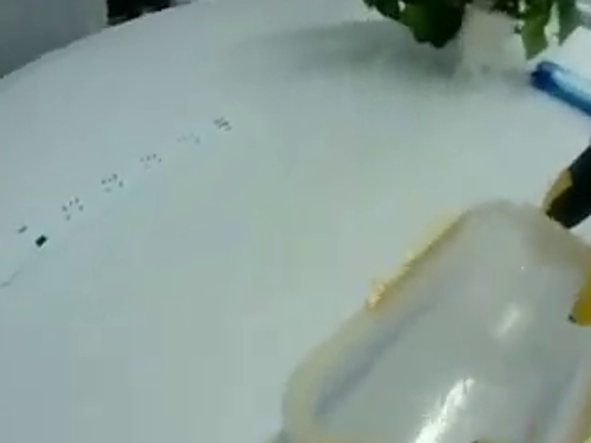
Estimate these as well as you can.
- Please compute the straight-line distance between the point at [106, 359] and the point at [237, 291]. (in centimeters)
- 9.6 cm
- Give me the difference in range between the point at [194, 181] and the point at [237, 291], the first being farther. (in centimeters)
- 8.3 cm
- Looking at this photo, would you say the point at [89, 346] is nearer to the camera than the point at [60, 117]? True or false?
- true
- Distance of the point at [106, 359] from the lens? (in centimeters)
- 21.4 cm
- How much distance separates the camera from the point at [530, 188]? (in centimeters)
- 33.0 cm
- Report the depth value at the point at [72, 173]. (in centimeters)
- 35.0 cm
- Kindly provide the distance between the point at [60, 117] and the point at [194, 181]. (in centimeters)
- 27.3 cm
